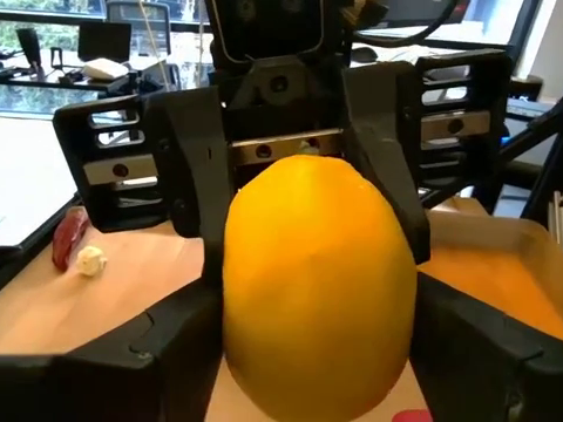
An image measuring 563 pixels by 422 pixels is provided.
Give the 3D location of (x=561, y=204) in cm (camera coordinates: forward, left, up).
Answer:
(54.5, -40.5, 0.9)

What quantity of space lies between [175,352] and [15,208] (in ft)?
8.71

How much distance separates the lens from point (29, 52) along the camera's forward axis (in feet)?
6.15

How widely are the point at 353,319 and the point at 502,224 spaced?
1.909 ft

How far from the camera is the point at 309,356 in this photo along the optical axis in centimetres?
7.7

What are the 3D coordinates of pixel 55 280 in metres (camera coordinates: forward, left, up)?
(0.480, 0.287, -0.089)

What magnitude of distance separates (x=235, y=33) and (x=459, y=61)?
8.9 cm

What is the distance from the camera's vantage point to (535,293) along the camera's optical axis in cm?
50.9

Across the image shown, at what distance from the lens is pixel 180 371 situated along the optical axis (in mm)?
67

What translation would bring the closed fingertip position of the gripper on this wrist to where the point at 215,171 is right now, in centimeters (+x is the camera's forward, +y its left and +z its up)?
(1.0, 3.1, 3.2)

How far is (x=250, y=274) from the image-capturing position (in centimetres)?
8.0

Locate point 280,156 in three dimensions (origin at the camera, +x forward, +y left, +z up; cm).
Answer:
(15.2, 0.0, 2.2)

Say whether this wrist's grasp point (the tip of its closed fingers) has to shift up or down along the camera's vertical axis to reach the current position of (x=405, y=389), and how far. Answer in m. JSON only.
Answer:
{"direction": "down", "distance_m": 0.158}

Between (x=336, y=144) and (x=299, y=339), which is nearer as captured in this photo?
(x=299, y=339)

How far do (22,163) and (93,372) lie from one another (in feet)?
10.70

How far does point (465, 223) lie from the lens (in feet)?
1.88

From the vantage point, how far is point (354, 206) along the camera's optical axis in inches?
3.20

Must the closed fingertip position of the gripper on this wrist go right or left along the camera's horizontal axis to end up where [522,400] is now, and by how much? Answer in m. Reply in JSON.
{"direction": "right", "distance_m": 0.027}

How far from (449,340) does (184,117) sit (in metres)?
0.10

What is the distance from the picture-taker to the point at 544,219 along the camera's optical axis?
565mm

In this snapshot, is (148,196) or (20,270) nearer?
(148,196)

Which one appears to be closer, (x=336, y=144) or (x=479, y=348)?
(x=479, y=348)

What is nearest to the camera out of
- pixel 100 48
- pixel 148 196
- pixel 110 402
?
pixel 110 402

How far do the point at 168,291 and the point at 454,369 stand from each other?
1.452 feet

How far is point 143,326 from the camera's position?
0.07 m

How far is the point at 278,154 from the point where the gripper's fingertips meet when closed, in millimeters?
61

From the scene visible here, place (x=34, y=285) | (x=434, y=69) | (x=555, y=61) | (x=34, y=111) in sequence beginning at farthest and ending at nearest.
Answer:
(x=34, y=111), (x=555, y=61), (x=34, y=285), (x=434, y=69)
